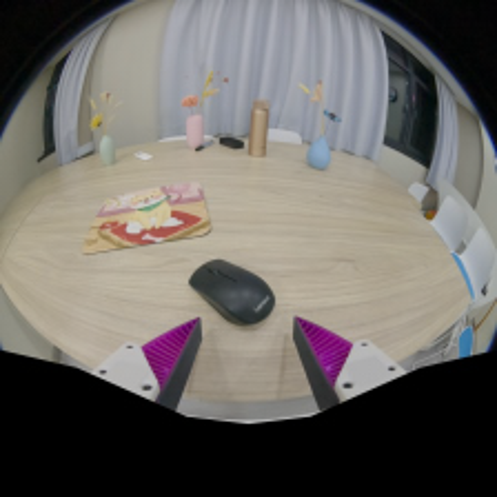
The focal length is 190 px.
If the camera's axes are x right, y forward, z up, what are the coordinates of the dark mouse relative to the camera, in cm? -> [-1.3, 20.5, -4.9]
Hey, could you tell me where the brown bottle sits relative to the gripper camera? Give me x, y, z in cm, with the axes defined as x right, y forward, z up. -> [3.4, 60.0, 38.0]
